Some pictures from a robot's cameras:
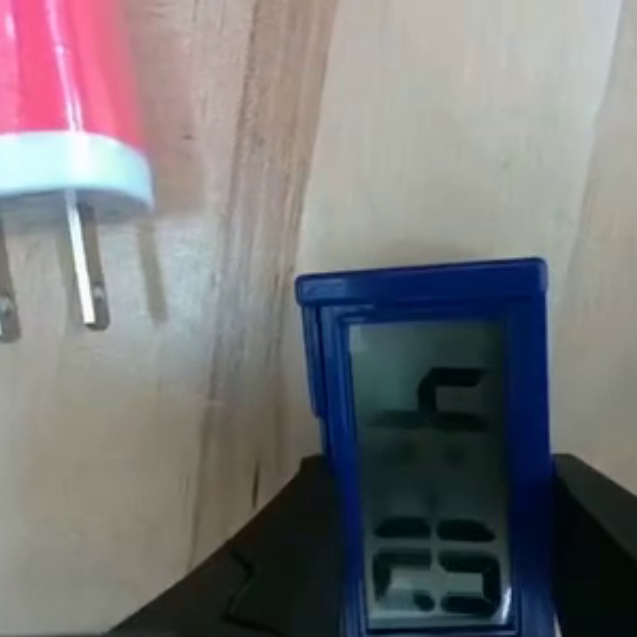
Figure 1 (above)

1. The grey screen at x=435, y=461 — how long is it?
4.7 cm.
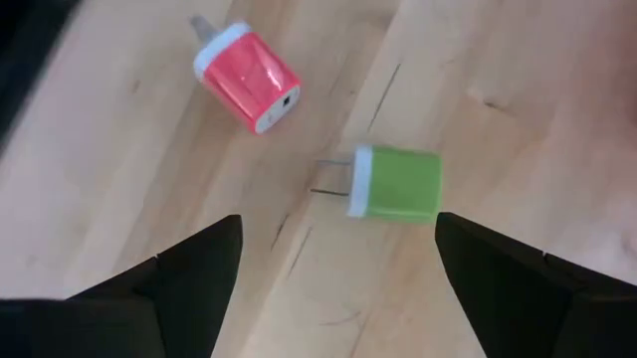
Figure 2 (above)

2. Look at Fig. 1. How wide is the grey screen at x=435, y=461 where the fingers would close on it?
2.2 cm.
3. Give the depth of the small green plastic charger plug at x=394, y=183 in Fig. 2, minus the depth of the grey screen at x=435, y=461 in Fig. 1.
2.3 cm.
